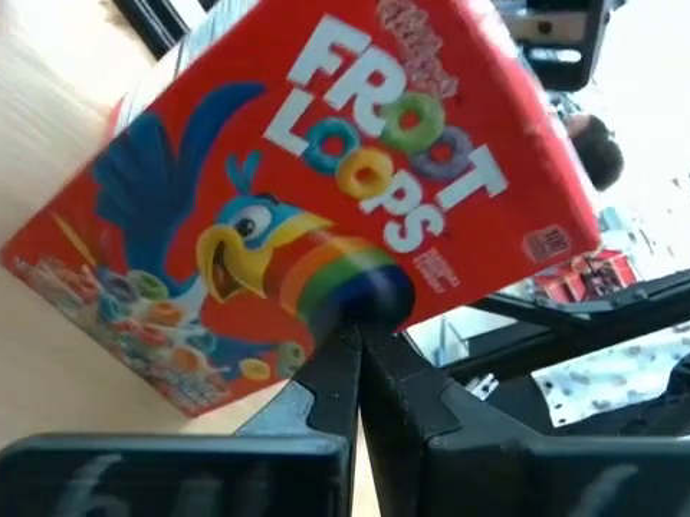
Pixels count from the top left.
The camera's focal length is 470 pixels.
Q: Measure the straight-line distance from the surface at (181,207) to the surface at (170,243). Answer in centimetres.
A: 1.1
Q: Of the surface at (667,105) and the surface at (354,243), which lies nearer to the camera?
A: surface at (354,243)
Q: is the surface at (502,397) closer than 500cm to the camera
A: yes
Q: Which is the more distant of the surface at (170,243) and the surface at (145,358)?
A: surface at (145,358)
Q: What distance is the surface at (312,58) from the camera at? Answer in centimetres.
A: 8.2
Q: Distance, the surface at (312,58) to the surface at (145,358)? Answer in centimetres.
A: 9.5
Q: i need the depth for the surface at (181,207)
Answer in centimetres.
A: 10.1
